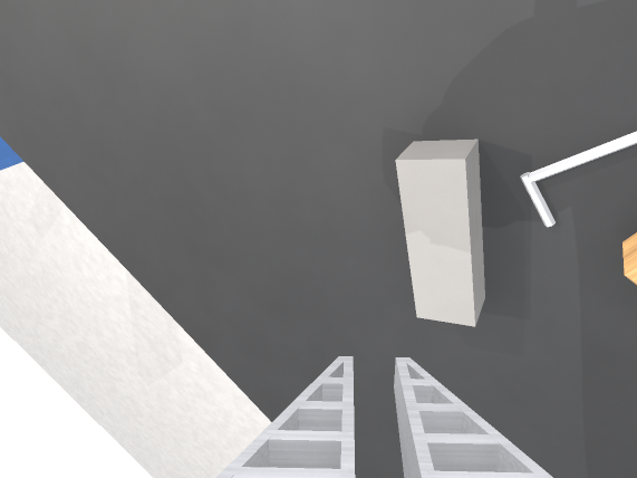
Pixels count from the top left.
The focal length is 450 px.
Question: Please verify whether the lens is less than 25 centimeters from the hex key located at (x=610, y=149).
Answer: Yep

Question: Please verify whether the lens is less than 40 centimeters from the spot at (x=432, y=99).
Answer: Yep

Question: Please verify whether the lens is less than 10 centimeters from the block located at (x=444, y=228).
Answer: Nope

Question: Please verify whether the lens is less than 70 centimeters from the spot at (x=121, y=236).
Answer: Yep

